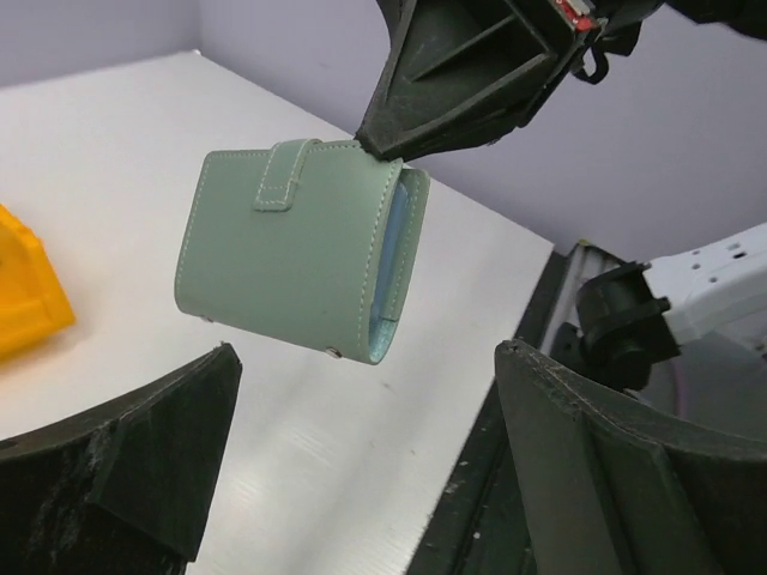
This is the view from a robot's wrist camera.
In the image, the sideways direction away from the orange bin at pixel [36, 310] for the gripper is right.
toward the card holder at pixel [300, 248], the camera-relative depth direction for the orange bin at pixel [36, 310]: closer
Best lateral move for the gripper to clear the card holder at pixel [300, 248]: right.
